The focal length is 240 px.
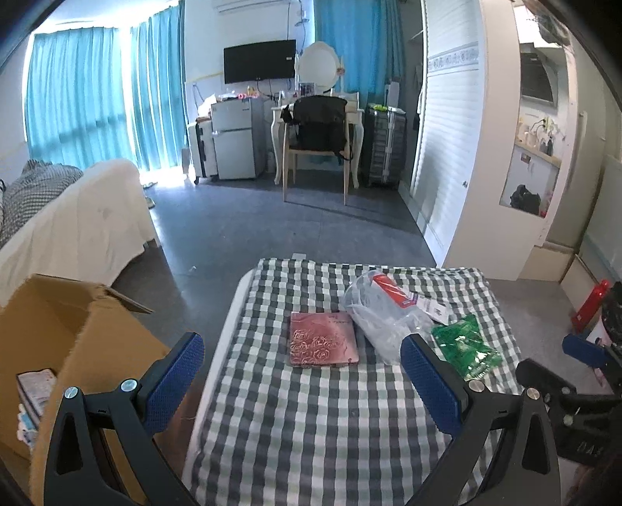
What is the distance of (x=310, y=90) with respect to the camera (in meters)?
1.763

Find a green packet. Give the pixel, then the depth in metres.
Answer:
[467,348], 0.213 metres

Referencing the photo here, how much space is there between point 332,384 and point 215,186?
2270mm

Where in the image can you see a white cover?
(78, 218)

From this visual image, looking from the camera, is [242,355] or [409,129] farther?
[409,129]

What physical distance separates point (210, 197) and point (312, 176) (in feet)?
3.168

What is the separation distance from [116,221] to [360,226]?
55.67 inches

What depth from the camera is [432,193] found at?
126.3cm

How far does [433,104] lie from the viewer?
42.30 inches

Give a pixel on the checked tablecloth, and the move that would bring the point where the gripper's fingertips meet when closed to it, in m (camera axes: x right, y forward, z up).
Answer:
(311,409), offset (0.009, 0.060, -0.095)

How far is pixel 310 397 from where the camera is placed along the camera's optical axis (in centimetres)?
20.0

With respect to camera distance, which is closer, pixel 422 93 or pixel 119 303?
pixel 119 303

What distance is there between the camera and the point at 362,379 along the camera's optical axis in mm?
214

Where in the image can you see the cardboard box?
(58, 335)

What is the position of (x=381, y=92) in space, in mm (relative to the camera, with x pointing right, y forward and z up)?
(753, 1727, 1639)

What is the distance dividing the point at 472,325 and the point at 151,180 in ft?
10.942

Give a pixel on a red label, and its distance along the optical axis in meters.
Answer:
(394, 290), 0.229 meters

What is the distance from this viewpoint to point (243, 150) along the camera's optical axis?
1997 mm

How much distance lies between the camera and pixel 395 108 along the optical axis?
1718 millimetres

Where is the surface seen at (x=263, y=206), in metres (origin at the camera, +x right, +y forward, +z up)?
(-0.277, 1.711, 0.439)

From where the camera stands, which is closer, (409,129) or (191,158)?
(409,129)

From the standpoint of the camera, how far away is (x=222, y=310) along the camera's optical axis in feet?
3.186

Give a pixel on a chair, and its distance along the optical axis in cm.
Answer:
[314, 151], 146.5 cm
